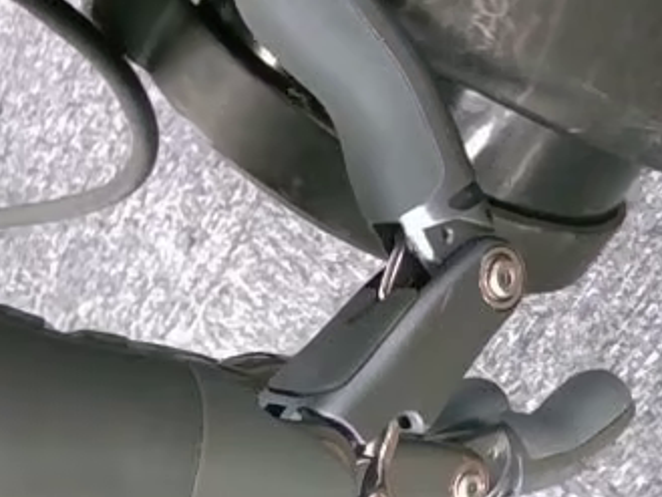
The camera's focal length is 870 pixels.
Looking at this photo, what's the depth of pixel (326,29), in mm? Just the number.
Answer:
108
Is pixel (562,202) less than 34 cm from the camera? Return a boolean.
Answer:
true
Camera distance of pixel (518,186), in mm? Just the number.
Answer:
152
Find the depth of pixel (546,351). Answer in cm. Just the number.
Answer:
72.1
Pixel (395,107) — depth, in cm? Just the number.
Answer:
11.1
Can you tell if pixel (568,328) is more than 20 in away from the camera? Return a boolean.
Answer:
true
